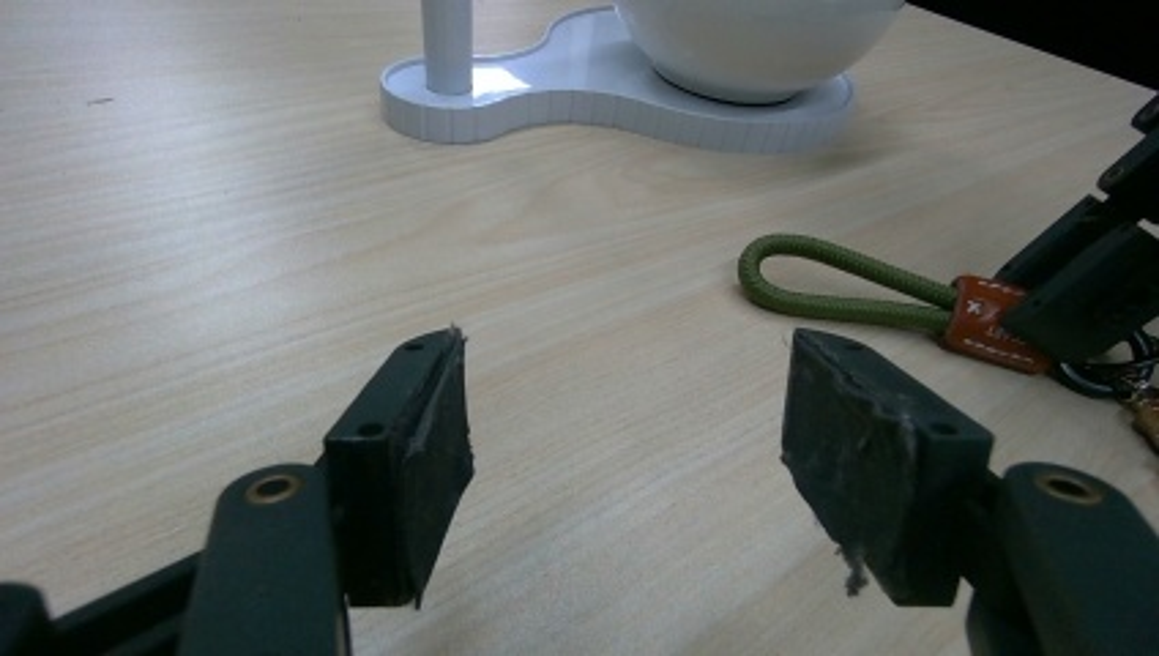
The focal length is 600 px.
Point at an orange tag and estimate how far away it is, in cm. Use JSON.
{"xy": [977, 334], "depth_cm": 18.2}
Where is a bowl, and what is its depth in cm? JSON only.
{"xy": [742, 50], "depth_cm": 24.2}
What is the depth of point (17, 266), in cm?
16.5
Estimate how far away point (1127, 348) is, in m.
0.193
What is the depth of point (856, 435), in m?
0.078
